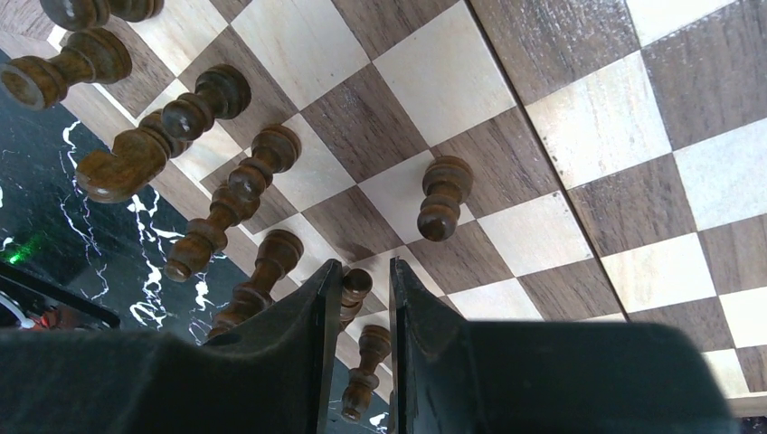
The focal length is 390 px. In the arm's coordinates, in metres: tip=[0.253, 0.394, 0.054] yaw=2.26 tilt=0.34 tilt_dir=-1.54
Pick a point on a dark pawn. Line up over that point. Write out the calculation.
Dark pawn: at (449, 176)
Going straight down, the gripper lands at: (370, 251)
Gap right in the picture ≈ 0.028 m
Gap up in the picture ≈ 0.046 m
Picture right, in the arm's axes = (cos(yaw), sin(yaw)) = (cos(2.26), sin(2.26)) = (-0.636, 0.772)
Picture up, in the arm's axes = (-sin(yaw), cos(yaw)) = (-0.772, -0.636)
Move = gap right × picture right + gap up × picture up = 0.028 × (-0.636, 0.772) + 0.046 × (-0.772, -0.636) = (-0.053, -0.008) m
Goal = tip + move = (0.253, 0.394) + (-0.053, -0.008) = (0.200, 0.386) m
Distance to move = √((-0.053)² + (-0.008)²) = 0.054 m
Already lined up (within 0.02 m)? 0.054 ≥ 0.02, so no
